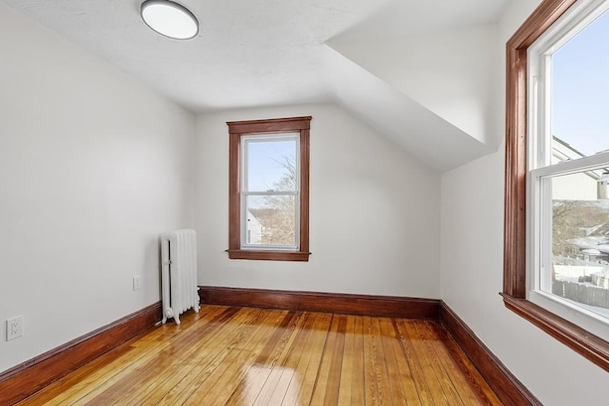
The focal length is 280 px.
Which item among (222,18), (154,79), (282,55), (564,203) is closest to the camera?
(564,203)

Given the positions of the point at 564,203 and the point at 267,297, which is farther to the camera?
the point at 267,297

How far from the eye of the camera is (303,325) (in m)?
2.75

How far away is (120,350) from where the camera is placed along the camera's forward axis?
2.26 meters

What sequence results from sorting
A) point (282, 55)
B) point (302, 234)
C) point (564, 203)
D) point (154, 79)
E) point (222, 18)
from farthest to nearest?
point (302, 234)
point (154, 79)
point (282, 55)
point (222, 18)
point (564, 203)

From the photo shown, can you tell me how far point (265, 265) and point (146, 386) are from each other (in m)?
1.64

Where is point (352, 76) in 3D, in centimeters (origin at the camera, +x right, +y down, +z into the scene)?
(37, -98, 222)

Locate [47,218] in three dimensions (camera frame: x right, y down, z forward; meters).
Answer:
(-1.66, 0.10, 1.85)

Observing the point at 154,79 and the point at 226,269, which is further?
the point at 226,269

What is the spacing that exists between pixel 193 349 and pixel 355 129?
8.40 ft

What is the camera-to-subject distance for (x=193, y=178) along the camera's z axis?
343 centimetres

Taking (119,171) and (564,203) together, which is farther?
(119,171)

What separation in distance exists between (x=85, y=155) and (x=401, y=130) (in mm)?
2505

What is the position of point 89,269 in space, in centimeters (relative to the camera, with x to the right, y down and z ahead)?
(-161, 50, 214)

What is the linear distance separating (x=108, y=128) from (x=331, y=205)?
83.9 inches

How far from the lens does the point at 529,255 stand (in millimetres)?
1477

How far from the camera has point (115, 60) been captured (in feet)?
7.37

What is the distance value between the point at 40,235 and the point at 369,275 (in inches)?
107

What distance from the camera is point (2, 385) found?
158 centimetres

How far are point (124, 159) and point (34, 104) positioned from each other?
728 mm

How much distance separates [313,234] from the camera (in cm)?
316

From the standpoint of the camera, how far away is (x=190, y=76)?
2504 mm

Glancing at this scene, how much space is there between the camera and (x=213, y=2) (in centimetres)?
161
